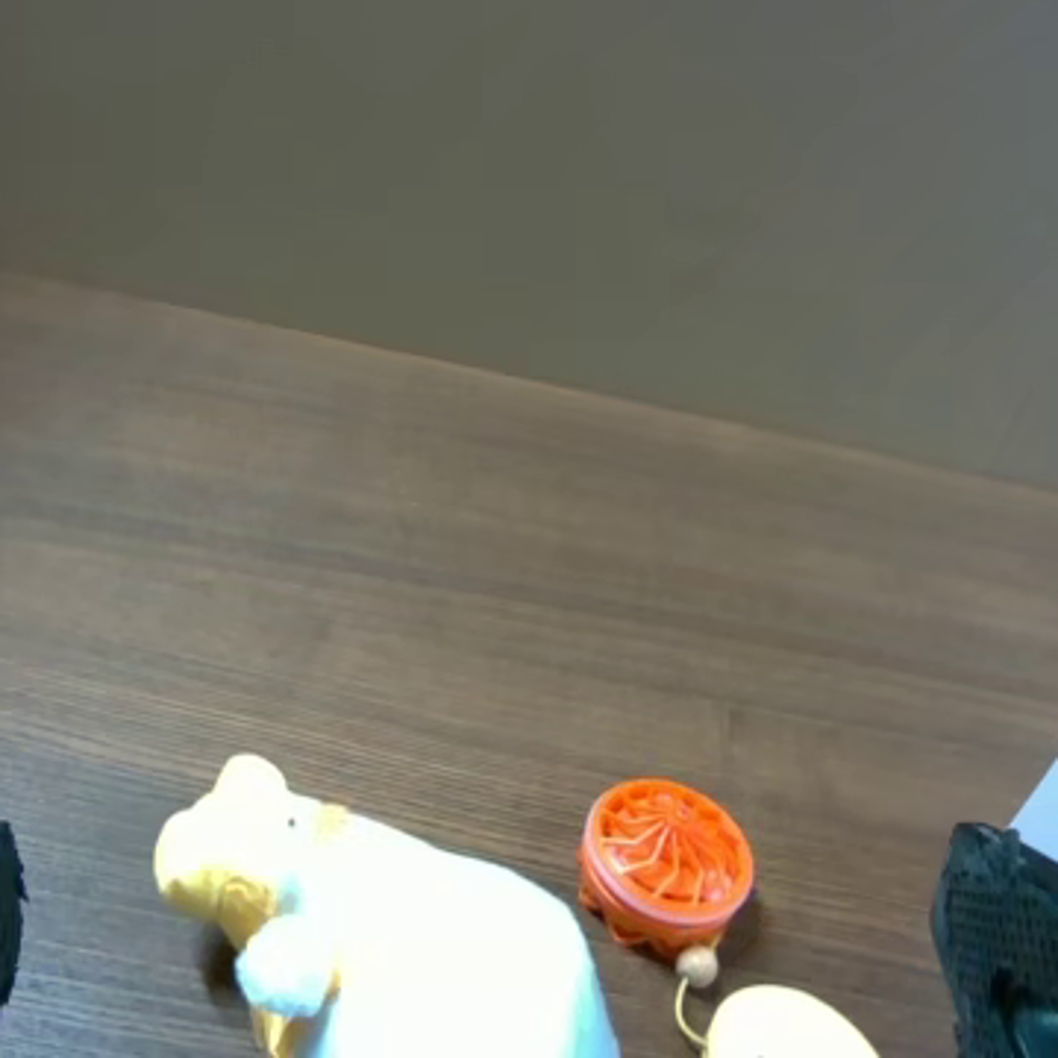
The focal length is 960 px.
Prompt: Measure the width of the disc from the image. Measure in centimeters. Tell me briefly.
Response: 5 cm, roughly.

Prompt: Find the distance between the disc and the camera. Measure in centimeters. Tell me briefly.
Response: Estimated at 29 cm.

